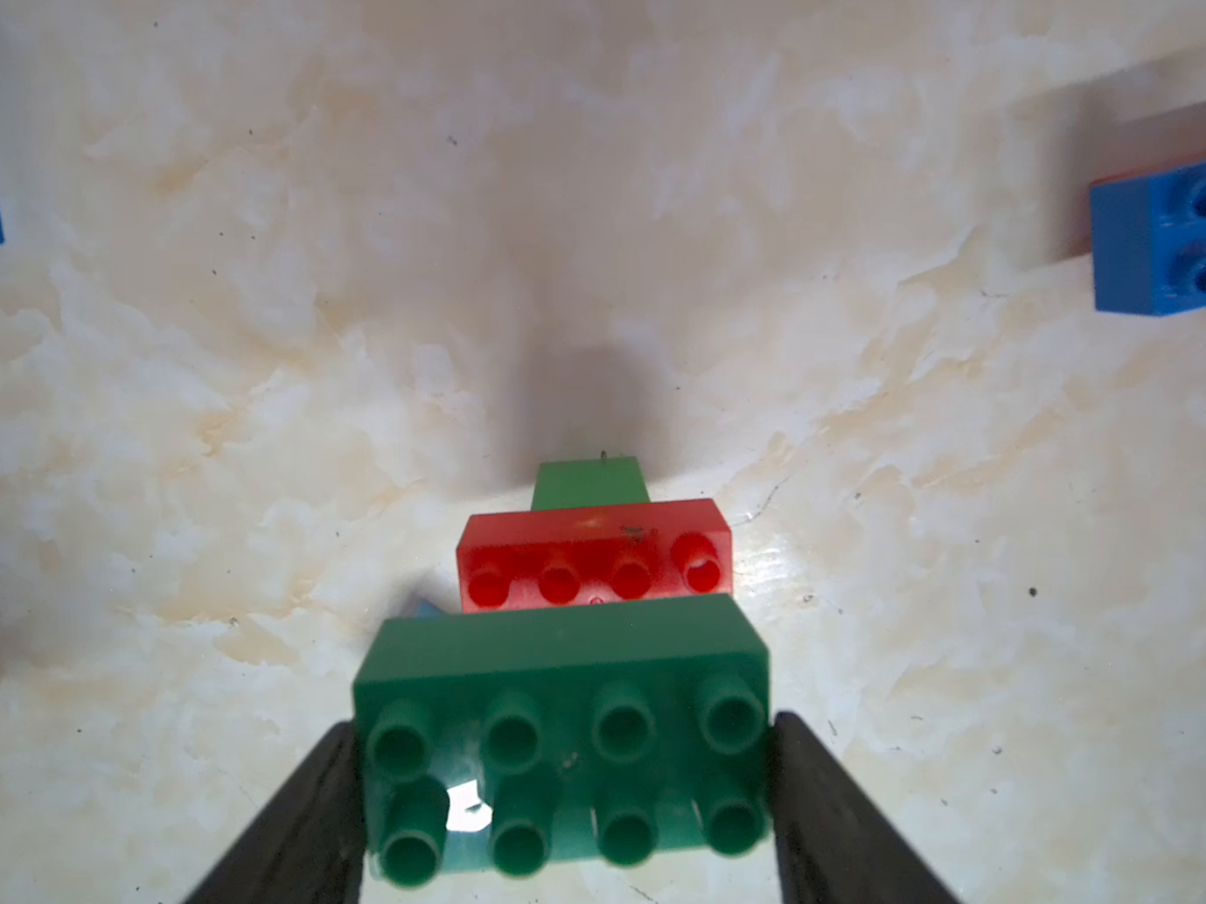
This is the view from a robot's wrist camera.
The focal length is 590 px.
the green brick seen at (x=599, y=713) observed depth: 8 cm
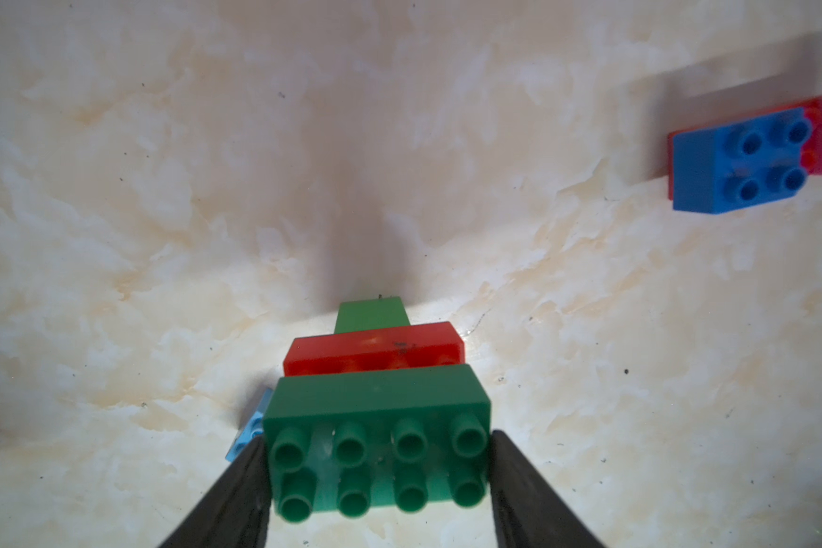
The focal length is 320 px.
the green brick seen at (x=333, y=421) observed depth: 8 cm
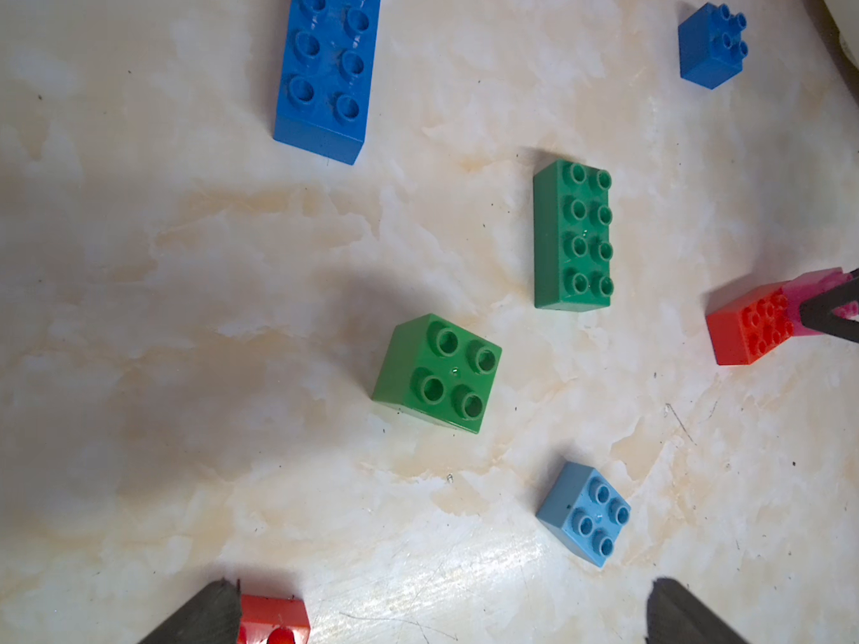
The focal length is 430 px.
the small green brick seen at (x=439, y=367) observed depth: 15 cm
